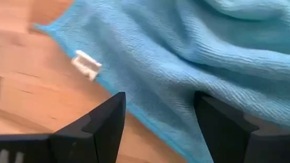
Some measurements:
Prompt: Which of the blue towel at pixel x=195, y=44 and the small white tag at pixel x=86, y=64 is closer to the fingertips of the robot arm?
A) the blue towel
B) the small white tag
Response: A) the blue towel

